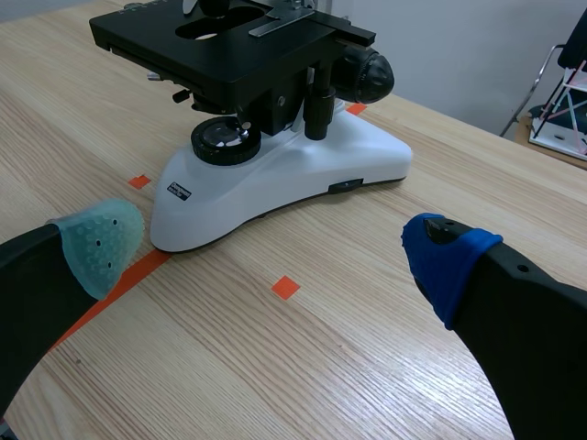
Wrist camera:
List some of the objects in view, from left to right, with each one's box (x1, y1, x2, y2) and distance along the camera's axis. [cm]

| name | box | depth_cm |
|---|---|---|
| orange tape piece | [51, 249, 172, 349] | 33.1 |
| black and white microscope | [90, 0, 412, 252] | 23.6 |
| orange tape piece | [128, 174, 151, 190] | 40.8 |
| orange tape piece | [271, 276, 300, 301] | 33.0 |
| orange tape piece | [347, 104, 367, 116] | 55.1 |

